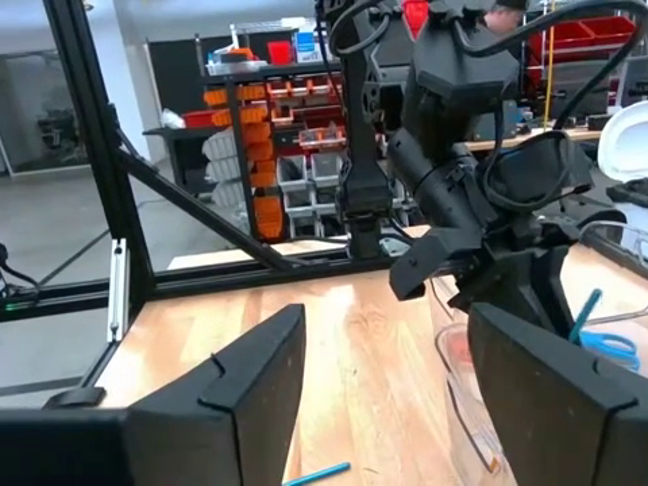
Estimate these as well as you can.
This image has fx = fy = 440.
The spot at pixel (101, 266) sits deeper in the scene than the spot at pixel (267, 154), by 46.3 cm.
A string stretched from the spot at pixel (462, 77) to the spot at pixel (267, 154) would measure 238.0 cm.
The spot at pixel (540, 338) appears at a camera distance of 8.1 cm.
The range from the camera to the spot at pixel (462, 77) is 26.0 cm.
